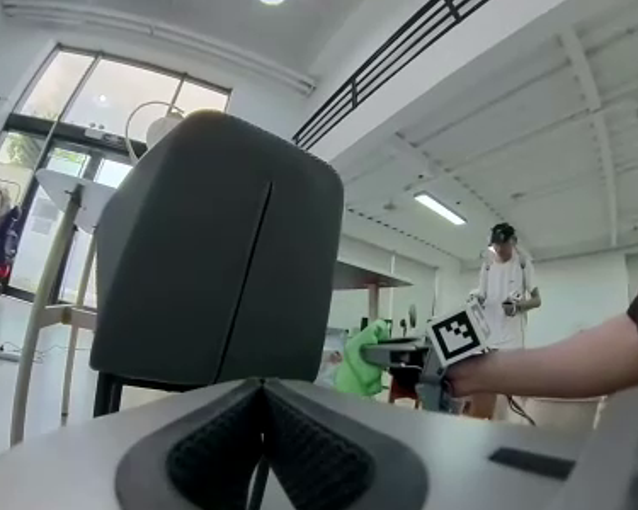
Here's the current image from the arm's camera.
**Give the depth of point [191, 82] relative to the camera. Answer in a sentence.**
The camera is separated from point [191, 82] by 385.1 cm.

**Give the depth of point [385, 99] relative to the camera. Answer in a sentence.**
The camera is separated from point [385, 99] by 239.3 cm.

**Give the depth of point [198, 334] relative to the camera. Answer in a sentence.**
The camera is separated from point [198, 334] by 32.9 cm.

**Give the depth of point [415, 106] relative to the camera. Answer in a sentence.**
The camera is separated from point [415, 106] by 211.9 cm.

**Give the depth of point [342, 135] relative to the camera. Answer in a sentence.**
The camera is separated from point [342, 135] by 291.0 cm.

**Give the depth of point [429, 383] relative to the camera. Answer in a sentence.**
The camera is separated from point [429, 383] by 36.2 cm.

